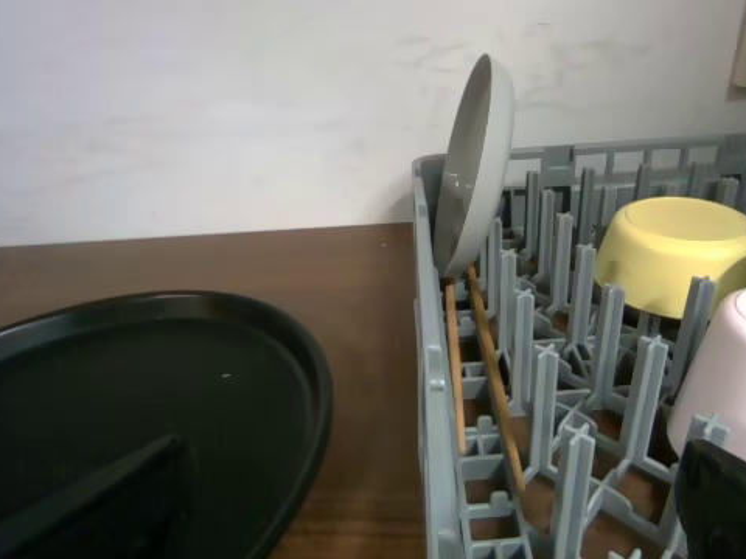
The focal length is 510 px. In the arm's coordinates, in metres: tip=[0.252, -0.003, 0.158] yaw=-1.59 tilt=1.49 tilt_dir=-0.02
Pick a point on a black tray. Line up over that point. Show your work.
Black tray: pixel (135, 409)
Where the gripper would land: below the image
Offset right in the image: about -0.226 m
Offset up in the image: about 0.202 m
Image right, in the arm's axes = (cos(yaw), sin(yaw)) = (cos(-1.59), sin(-1.59)) = (-0.019, -1.000)
Image up, in the arm's axes = (-sin(yaw), cos(yaw)) = (1.000, -0.019)
Move = offset right * image right + offset up * image up = -0.226 * (-0.019, -1.000) + 0.202 * (1.000, -0.019) = (0.206, 0.222) m
Target = tip + move = (0.252, -0.003) + (0.206, 0.222) = (0.458, 0.219) m
Distance to move = sqrt(0.206^2 + 0.222^2) = 0.303 m
Lined up before moving (within 0.02 m)? 0.303 >= 0.02, so no
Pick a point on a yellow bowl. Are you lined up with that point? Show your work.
Yellow bowl: pixel (678, 239)
Where the gripper would land: below the image
Offset right in the image: about 0.155 m
Offset up in the image: about 0.233 m
Image right, in the arm's axes = (cos(yaw), sin(yaw)) = (cos(-1.59), sin(-1.59)) = (-0.019, -1.000)
Image up, in the arm's axes = (-sin(yaw), cos(yaw)) = (1.000, -0.019)
Move = offset right * image right + offset up * image up = 0.155 * (-0.019, -1.000) + 0.233 * (1.000, -0.019) = (0.230, -0.159) m
Target = tip + move = (0.252, -0.003) + (0.230, -0.159) = (0.482, -0.162) m
Distance to move = sqrt(0.230^2 + (-0.159)^2) = 0.280 m
Lined up (within 0.02 m)? 0.280 >= 0.02, so no
